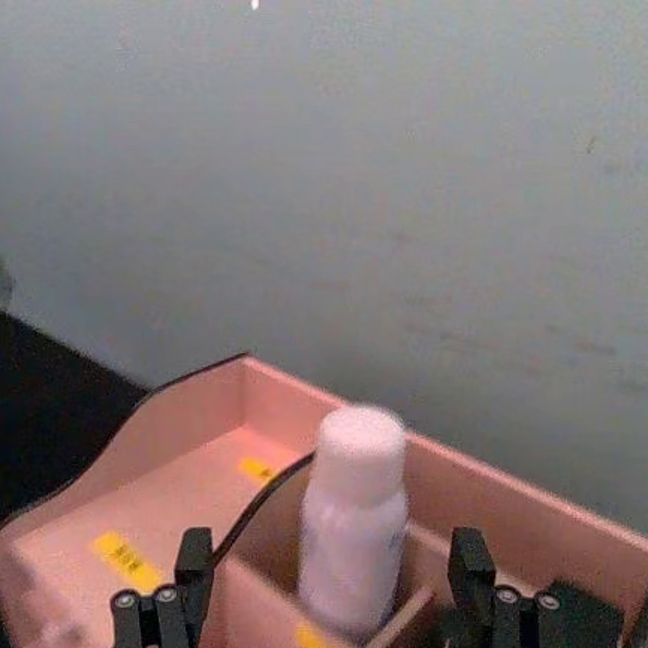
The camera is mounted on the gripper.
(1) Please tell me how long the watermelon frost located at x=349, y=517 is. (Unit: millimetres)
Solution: 103
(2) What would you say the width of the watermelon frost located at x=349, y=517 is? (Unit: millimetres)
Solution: 45
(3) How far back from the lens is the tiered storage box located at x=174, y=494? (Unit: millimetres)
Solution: 357
